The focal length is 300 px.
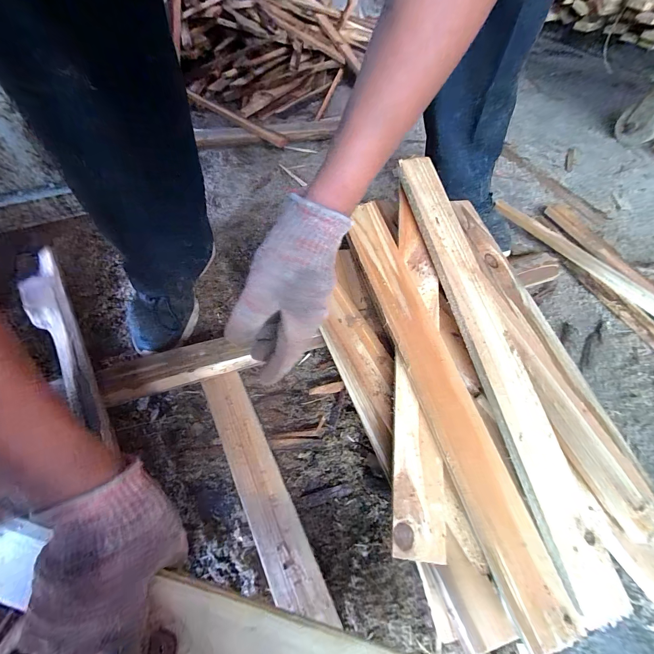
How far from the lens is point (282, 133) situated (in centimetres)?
81.0

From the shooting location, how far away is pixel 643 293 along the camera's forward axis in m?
0.536

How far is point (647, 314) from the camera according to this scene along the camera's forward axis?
0.517 metres

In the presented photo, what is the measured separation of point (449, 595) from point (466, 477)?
0.386 feet

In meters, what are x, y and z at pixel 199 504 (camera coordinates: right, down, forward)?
(-0.157, 0.219, 0.364)

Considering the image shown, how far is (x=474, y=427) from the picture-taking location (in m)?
0.309

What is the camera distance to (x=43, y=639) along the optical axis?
0.672 ft

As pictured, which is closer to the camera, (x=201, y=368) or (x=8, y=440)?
(x=8, y=440)

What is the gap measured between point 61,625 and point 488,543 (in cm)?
34.3

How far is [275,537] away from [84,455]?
21.7 centimetres

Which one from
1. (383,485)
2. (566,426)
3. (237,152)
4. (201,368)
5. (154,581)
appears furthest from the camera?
(237,152)

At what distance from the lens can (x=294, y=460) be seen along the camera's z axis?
394mm

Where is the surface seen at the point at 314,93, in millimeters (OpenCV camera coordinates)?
(-41, -784, 993)

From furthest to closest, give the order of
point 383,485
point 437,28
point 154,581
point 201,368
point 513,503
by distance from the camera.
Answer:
point 201,368
point 383,485
point 513,503
point 154,581
point 437,28

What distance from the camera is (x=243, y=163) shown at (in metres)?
0.782

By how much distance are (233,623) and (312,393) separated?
246 millimetres

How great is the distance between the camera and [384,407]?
0.368 metres

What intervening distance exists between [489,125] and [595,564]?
23.98 inches

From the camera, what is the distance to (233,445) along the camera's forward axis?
0.383 m

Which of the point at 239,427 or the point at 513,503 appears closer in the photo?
the point at 513,503

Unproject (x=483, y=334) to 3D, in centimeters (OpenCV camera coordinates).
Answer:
(18.5, 0.9, 34.8)

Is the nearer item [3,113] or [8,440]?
[8,440]

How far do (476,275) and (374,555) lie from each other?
1.169 feet
